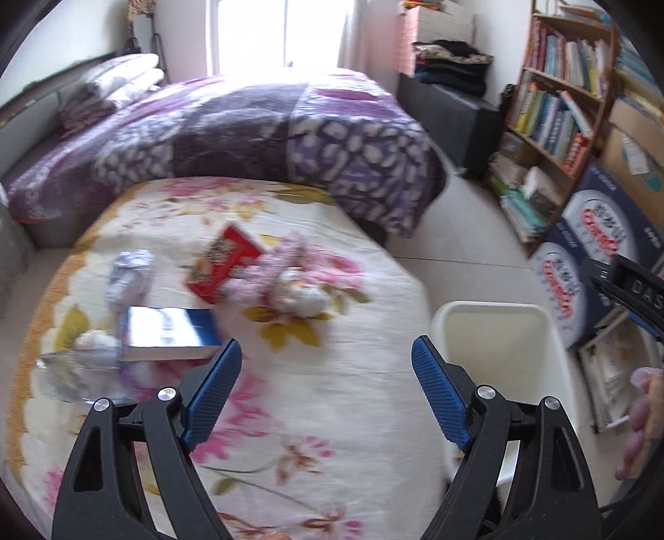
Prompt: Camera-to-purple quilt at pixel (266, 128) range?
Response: 42.2 centimetres.

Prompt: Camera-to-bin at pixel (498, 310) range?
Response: 28.1 centimetres.

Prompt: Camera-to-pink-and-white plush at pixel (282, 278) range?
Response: 25.6 centimetres.

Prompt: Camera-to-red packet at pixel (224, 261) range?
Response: 24.8 centimetres.

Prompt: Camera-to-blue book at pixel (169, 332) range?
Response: 20.1 centimetres.

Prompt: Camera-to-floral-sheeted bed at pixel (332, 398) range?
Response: 21.2 centimetres.

